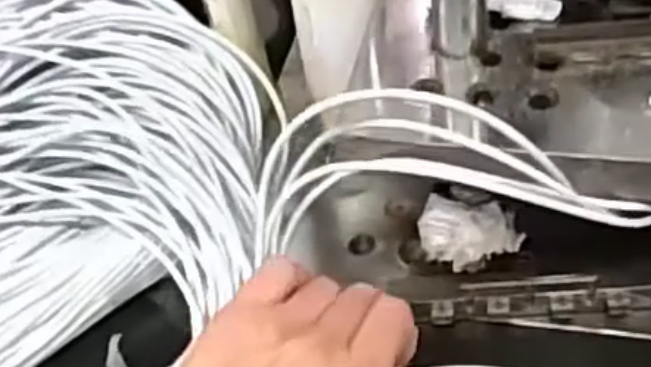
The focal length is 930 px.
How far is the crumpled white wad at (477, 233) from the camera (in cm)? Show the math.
Endpoints: (417, 235), (524, 235)
True size: about 4.7 cm
Apparent size = 524 - 417 = 107 px
Distance = focal length * true size / apparent size = 930 * 4.7 / 107 = 40.9 cm
